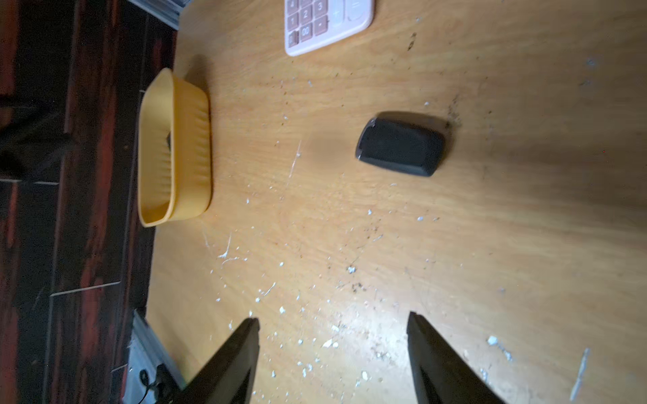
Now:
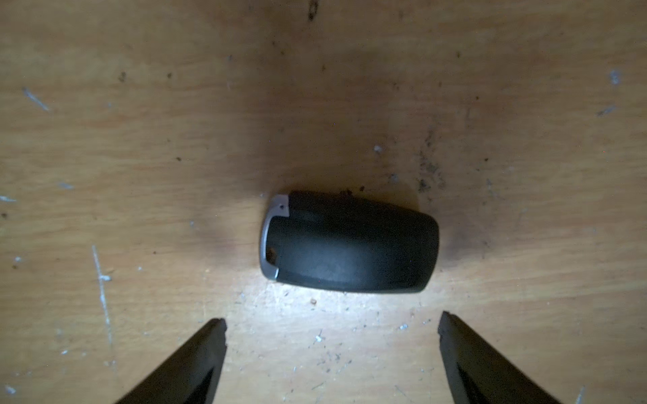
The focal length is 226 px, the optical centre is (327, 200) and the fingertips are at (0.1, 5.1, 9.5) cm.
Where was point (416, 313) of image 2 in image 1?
[429, 210]
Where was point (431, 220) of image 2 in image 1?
[440, 134]
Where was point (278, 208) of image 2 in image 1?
[371, 122]
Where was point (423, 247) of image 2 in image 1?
[431, 146]
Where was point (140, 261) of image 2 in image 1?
[312, 149]
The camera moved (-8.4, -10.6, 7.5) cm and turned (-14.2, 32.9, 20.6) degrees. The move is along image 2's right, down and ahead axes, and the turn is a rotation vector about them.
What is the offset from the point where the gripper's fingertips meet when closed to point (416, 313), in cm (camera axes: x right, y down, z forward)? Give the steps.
Match in image 1: (429, 210)
Lens distortion: small
With the camera's turn undone = (429, 210) rotated by (14.2, -32.9, -20.6) degrees = (283, 142)
Parallax in y = 142 - 313 = -171 px
Pixels from centre = 142 - 200 = -58 px
Depth = (focal length * move down - pixels from centre * move ahead) / parallax = (226 * (-10.6) - (-58) * 7.5) / (-171) = (-2395.6 - (-435)) / (-171) = -1960.6 / (-171) = 11.5 cm
Right of the camera: about 4.5 cm
Down from the camera: about 5.4 cm
Offset = (right, down, depth) - fingertips = (4.5, 5.4, 11.5) - (0.1, 5.1, 9.5) = (4.4, 0.3, 2.0) cm
Between the fingers? no
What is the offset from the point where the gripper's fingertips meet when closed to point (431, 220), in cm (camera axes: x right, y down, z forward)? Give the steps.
Match in image 1: (440, 134)
Lens distortion: small
With the camera's turn undone = (440, 134) rotated by (14.2, -32.9, -20.6) degrees = (267, 60)
Parallax in x = 267 - 431 = -164 px
Pixels from centre = 267 - 327 = -60 px
Depth = (focal length * move right - pixels from centre * move ahead) / parallax = (226 * (-8.4) - (-60) * 7.5) / (-164) = (-1898.4 - (-450)) / (-164) = -1448.4 / (-164) = 8.8 cm
Right of the camera = (x - centre x) * depth / focal length = (431 - 327) * 8.8 / 226 = 4.0 cm
Down from the camera = (y - centre y) * depth / focal length = (220 - 200) * 8.8 / 226 = 0.8 cm
Offset = (right, down, depth) - fingertips = (4.0, 0.8, 8.8) - (0.1, 5.1, 9.5) = (3.9, -4.3, -0.7) cm
Between the fingers? no
